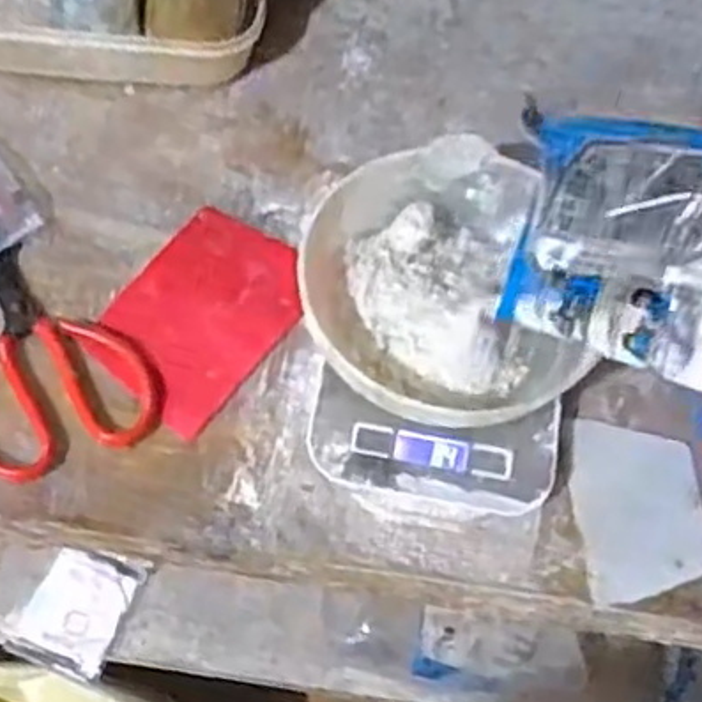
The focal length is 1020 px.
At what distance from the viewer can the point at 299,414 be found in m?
0.62

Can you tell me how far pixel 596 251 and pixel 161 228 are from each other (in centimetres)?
28.7

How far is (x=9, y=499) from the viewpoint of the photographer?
564mm

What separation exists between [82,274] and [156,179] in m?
0.09

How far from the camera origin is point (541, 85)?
2.570 feet

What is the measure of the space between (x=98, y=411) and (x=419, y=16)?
38.8 cm

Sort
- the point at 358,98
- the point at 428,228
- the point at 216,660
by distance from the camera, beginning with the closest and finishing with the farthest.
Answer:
1. the point at 428,228
2. the point at 358,98
3. the point at 216,660

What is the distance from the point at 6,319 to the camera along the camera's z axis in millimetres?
624

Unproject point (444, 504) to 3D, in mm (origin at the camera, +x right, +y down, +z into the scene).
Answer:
(53, 90, 598)

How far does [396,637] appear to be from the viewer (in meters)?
0.88

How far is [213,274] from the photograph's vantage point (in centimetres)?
66.3

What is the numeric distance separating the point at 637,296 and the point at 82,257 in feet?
1.12

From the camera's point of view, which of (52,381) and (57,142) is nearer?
(52,381)

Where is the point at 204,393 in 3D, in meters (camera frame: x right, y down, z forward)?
(-0.089, 0.026, 0.617)

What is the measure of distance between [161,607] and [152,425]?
342 mm

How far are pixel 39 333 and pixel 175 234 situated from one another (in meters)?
0.11

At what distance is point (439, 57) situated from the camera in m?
0.78

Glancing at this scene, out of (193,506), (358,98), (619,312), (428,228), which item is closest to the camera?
(619,312)

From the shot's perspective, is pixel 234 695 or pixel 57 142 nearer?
pixel 57 142

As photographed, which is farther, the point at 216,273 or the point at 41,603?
the point at 41,603

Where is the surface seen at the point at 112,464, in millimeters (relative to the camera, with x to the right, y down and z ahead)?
(-140, 66, 587)

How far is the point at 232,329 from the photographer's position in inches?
25.43

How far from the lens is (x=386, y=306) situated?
2.049 feet
